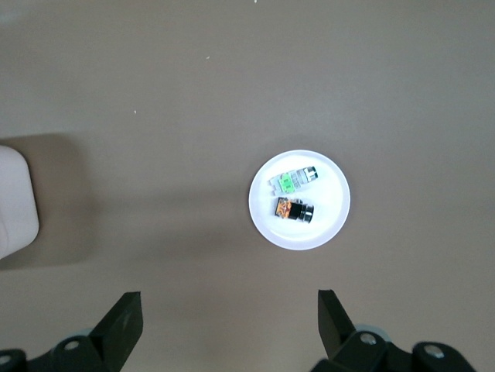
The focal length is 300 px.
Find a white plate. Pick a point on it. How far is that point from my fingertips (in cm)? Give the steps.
Where the fingertips would meet: pixel (229, 296), depth ≈ 16.4 cm
White plate: pixel (327, 193), depth ≈ 55.9 cm
Forward = object depth - fingertip depth = 55.9 - 16.4 = 39.5 cm
Right of the fingertips ≈ 15.7 cm
Down from the fingertips ≈ -4.8 cm
Straight-line distance = √(forward² + right² + down²) = √(39.5² + 15.7² + (-4.8)²) = 42.8 cm
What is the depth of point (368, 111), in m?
0.54
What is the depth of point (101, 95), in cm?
55.4
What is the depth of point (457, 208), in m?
0.56
